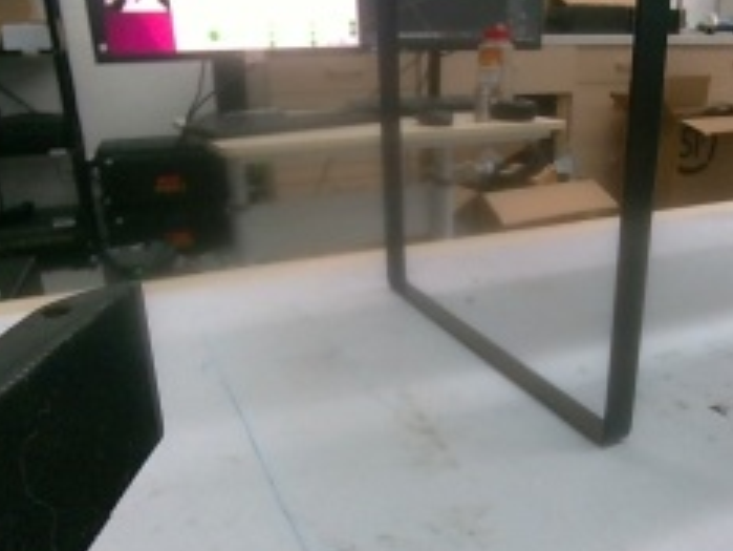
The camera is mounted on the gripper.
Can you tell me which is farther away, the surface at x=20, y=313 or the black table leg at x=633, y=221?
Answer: The surface at x=20, y=313
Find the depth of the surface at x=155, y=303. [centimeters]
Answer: ~40.1 cm
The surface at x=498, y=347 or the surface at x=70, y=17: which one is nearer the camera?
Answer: The surface at x=498, y=347
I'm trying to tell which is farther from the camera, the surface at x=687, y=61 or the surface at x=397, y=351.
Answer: The surface at x=687, y=61
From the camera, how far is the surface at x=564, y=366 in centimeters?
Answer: ~30.1 cm
